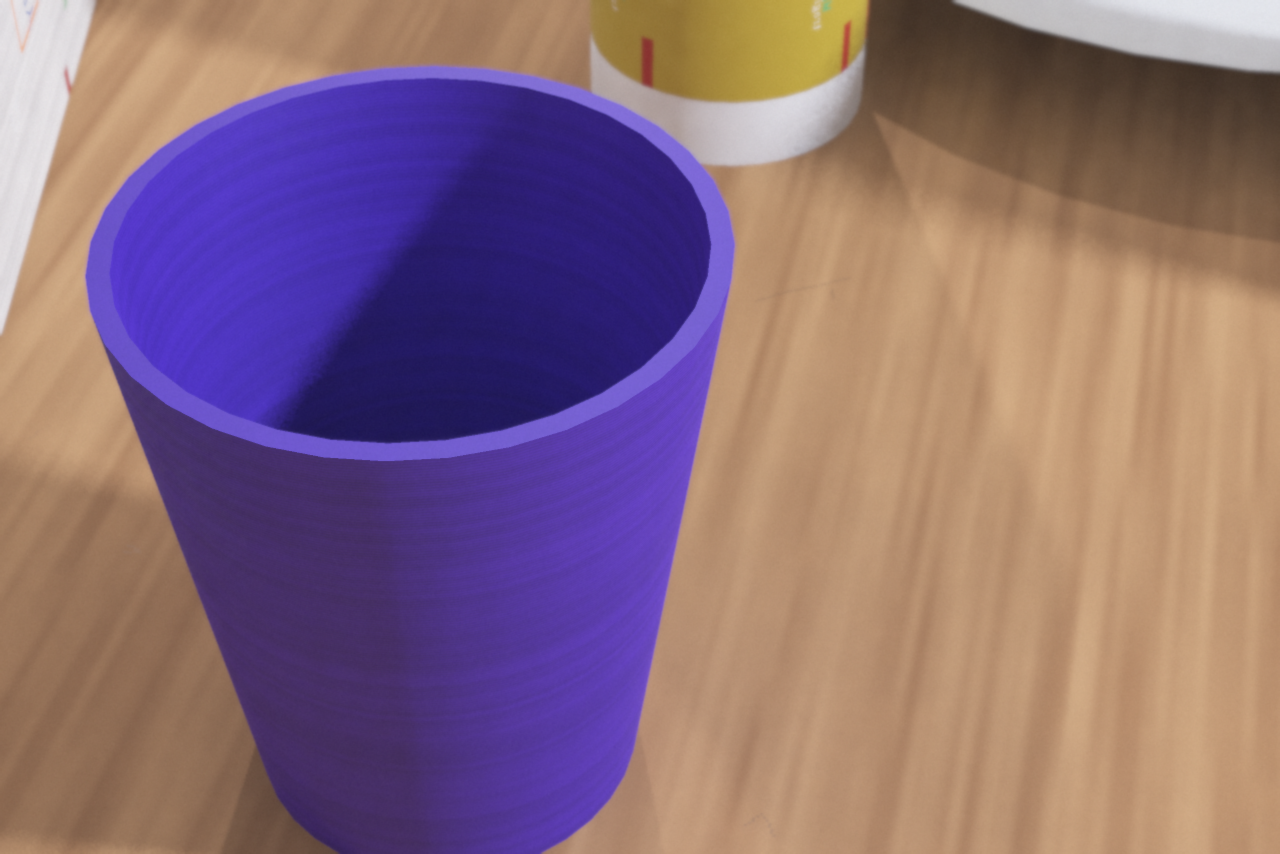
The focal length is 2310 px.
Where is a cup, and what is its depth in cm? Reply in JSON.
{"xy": [422, 316], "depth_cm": 34.1}
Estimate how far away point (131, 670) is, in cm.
36.1
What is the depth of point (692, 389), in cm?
28.4
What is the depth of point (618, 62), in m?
0.460
